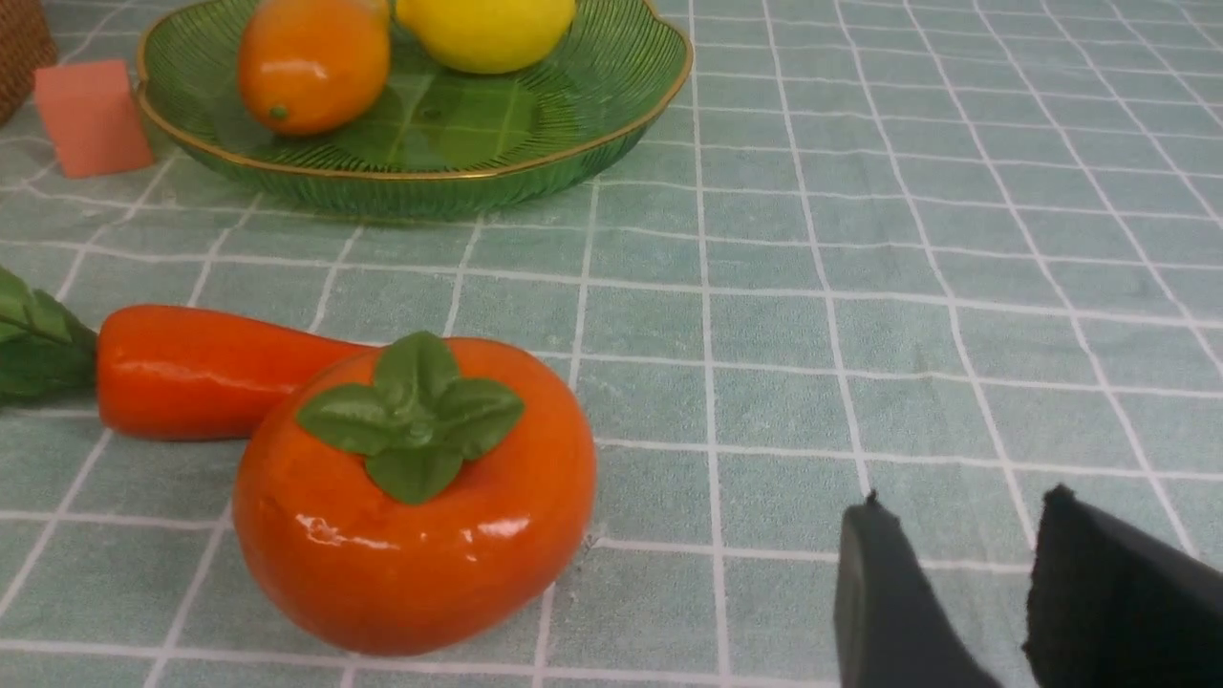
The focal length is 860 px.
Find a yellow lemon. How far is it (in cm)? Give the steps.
Location: (485, 36)
Edge pixels: (416, 37), (563, 37)
Size in the image = 563 − 416 = 147 px
Real size ≈ 7.6 cm
Depth = focal length × real size ÷ size in the image = 860 × 7.6 ÷ 147 = 44.5 cm
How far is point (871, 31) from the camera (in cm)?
53.6
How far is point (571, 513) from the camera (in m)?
0.213
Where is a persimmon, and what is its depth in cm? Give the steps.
Location: (414, 485)
Edge pixels: (252, 576), (581, 411)
Size in the image = √((581 − 252)² + (576 − 411)²) = 368 px
Real size ≈ 8.8 cm
Depth = focal length × real size ÷ size in the image = 860 × 8.8 ÷ 368 = 20.6 cm
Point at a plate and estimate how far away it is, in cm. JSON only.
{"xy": [469, 144], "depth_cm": 41.5}
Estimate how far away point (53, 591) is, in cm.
23.6
